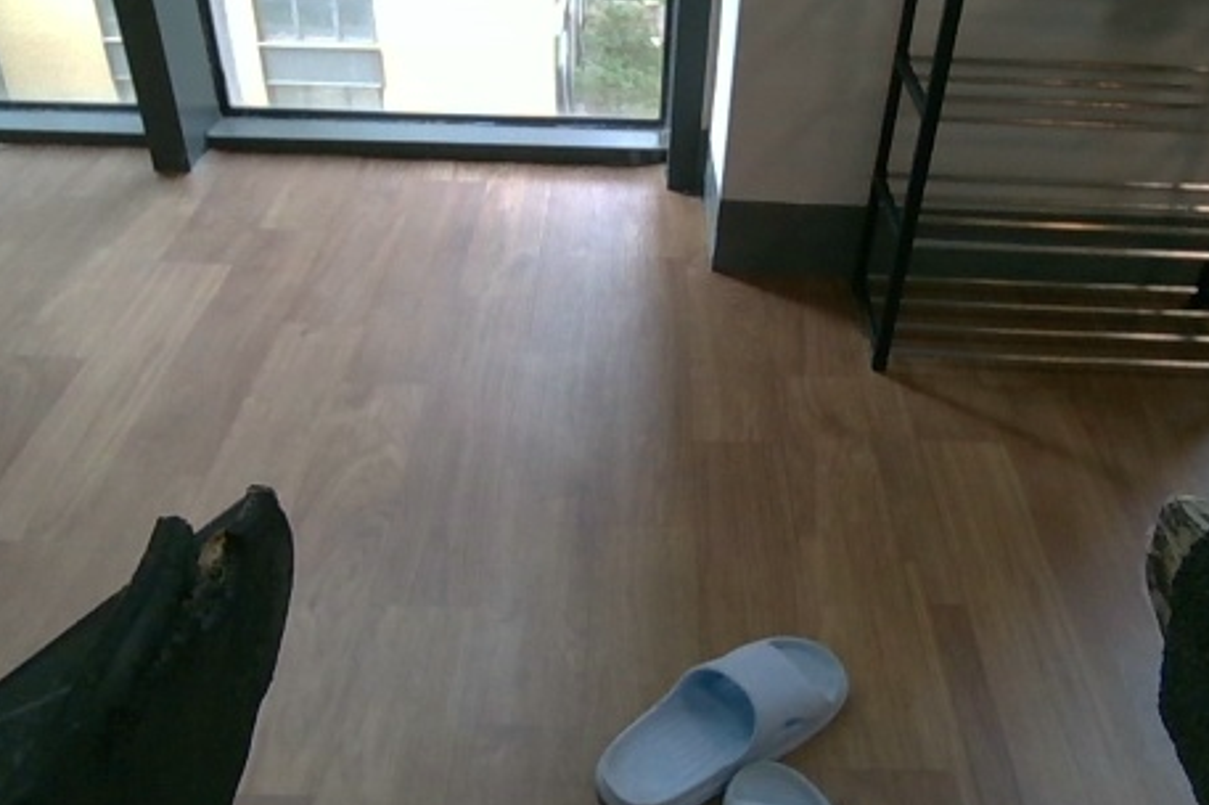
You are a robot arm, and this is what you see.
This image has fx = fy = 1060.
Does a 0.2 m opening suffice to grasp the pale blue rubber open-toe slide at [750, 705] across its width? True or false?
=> true
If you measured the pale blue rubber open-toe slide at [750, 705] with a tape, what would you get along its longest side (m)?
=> around 0.216 m
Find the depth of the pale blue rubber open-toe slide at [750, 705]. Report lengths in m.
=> around 0.793 m
